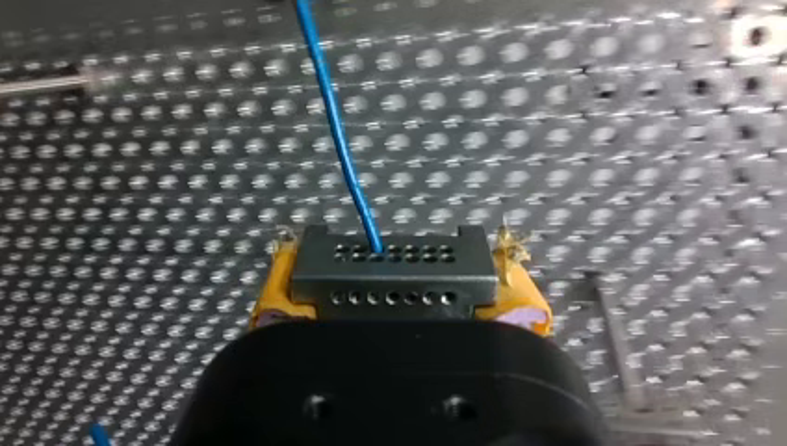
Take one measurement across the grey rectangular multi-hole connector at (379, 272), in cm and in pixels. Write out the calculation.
True size ≈ 4.2 cm
Edges: (294, 272), (494, 272)
Size in pixels = 494 - 294 = 200 px
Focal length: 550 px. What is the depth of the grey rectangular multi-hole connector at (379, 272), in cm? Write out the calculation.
Depth = focal length × true size / size in pixels = 550 × 4.2 / 200 = 11.6 cm
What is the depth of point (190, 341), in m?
0.369
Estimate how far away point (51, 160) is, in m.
0.344
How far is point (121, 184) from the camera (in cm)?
33.9
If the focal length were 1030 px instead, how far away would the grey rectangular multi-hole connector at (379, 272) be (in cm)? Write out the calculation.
Depth = focal length × true size / size in pixels = 1030 × 4.2 / 200 = 21.6 cm
